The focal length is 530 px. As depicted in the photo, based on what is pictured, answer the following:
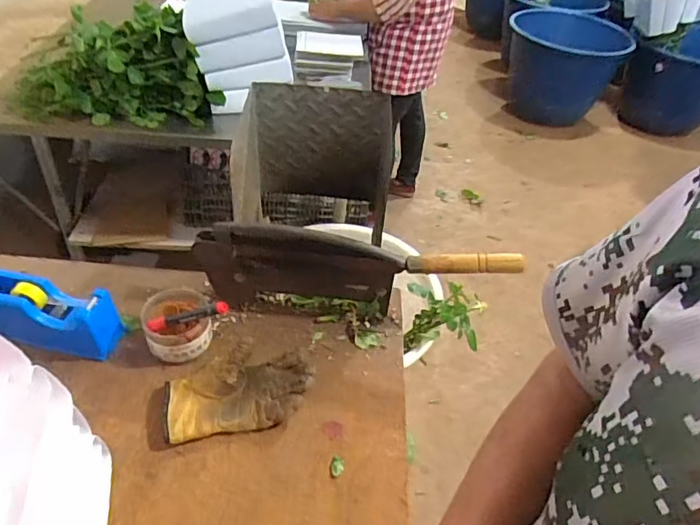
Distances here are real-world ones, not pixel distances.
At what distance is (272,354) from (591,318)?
1.743ft

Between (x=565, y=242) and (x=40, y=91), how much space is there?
1794 millimetres

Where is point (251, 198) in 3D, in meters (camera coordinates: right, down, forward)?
(-0.205, -0.134, 1.101)

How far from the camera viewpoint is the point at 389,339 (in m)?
0.863

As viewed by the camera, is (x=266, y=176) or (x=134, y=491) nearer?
(x=134, y=491)

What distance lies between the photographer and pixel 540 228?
6.977 ft

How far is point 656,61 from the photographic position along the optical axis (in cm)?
233.2

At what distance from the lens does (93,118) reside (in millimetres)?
1234

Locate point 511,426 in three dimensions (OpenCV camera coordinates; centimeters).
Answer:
(13.0, 13.2, 42.5)

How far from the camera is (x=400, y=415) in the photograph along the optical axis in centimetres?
76.5

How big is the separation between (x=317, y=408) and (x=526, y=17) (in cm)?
239.7

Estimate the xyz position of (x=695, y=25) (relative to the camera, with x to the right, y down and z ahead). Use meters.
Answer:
(1.481, -1.017, 2.265)

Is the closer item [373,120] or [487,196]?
[373,120]

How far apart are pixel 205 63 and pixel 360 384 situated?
2.792 feet

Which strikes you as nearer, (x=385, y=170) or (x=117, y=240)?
(x=385, y=170)

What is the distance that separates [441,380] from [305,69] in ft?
3.254

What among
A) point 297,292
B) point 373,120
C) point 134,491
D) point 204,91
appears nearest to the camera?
point 134,491

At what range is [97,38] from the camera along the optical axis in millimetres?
1166

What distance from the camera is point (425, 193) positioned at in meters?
2.217

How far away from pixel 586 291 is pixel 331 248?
471mm

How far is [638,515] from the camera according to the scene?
23.5 centimetres

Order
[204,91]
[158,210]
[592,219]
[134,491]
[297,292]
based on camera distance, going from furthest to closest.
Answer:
[592,219] > [158,210] > [204,91] > [297,292] > [134,491]

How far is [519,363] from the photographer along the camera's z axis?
5.440 ft
